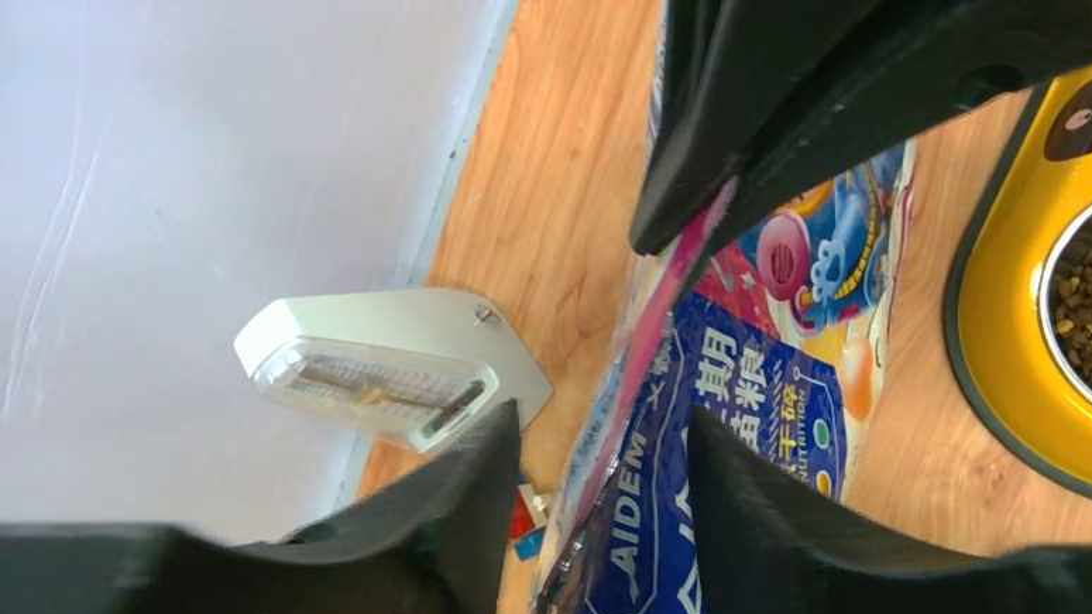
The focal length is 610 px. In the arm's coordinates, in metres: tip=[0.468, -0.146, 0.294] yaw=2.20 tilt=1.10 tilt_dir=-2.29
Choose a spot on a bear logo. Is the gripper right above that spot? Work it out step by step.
Bear logo: pixel (1089, 126)
Spot straight below the gripper: (770, 436)
Error right in the picture ~ 0.181 m
Error up in the picture ~ 0.165 m
Picture right, in the arm's axes = (cos(yaw), sin(yaw)) = (cos(2.20), sin(2.20)) = (-0.589, 0.808)
Picture up, in the arm's axes = (-sin(yaw), cos(yaw)) = (-0.808, -0.589)
Move = error right * picture right + error up * picture up = 0.181 * (-0.589, 0.808) + 0.165 * (-0.808, -0.589) = (-0.240, 0.049) m
Target = tip + move = (0.468, -0.146) + (-0.240, 0.049) = (0.228, -0.097) m
Length of the move = sqrt((-0.240)**2 + 0.049**2) = 0.245 m
Lined up (within 0.02 m)? 0.245 >= 0.02, so no
